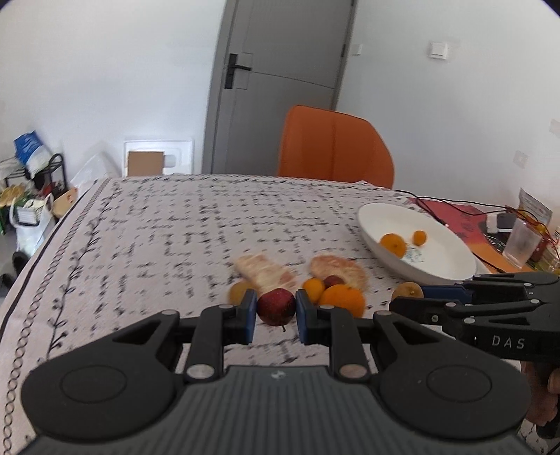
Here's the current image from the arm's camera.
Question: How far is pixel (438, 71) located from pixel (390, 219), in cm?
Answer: around 101.5 cm

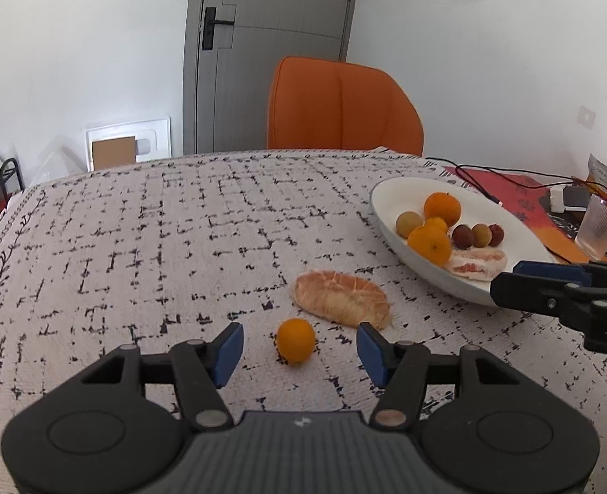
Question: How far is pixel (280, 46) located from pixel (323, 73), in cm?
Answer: around 92.6 cm

